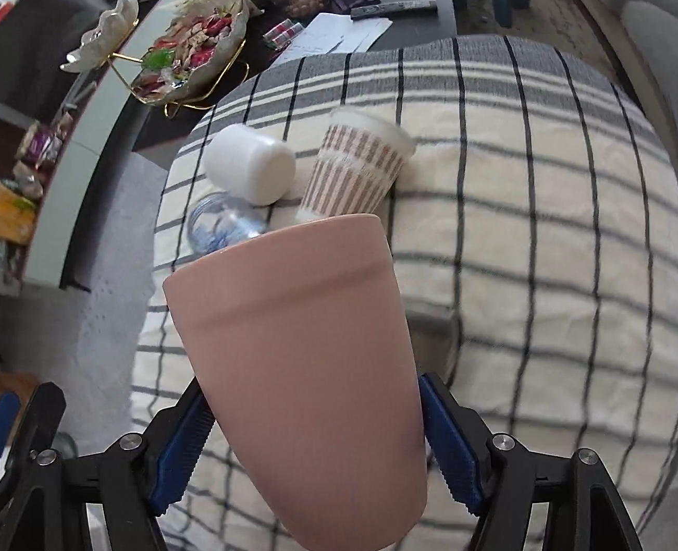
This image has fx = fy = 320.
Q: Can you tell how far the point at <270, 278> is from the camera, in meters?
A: About 0.072 m
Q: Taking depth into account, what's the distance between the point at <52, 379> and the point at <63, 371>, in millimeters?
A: About 241 mm
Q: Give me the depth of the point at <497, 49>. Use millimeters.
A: About 253 mm
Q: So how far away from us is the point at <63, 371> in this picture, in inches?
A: About 48.0 in
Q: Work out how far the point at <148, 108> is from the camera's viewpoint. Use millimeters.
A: About 1406 mm
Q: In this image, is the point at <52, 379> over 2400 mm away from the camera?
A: Nope
